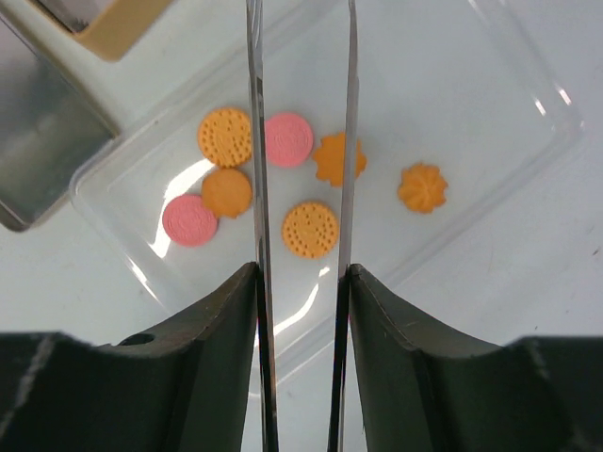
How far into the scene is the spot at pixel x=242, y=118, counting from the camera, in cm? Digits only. 29.5
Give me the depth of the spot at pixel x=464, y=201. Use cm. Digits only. 32.7
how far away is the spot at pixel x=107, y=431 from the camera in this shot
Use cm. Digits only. 4.5
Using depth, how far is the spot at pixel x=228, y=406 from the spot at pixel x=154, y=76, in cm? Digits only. 28.6
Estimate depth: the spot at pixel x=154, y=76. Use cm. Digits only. 29.9
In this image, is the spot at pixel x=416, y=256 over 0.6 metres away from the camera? Nope.
